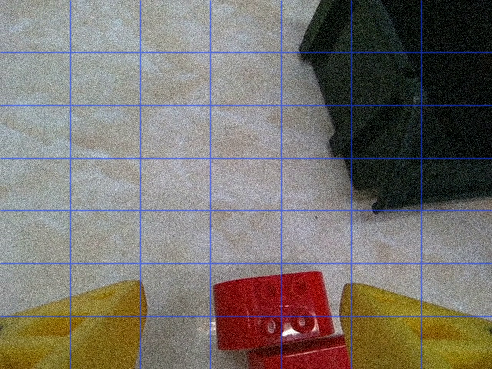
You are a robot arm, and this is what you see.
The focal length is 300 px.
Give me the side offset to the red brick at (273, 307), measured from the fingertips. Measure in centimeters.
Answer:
1.5 to the right
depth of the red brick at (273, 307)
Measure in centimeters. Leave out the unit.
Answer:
14.6
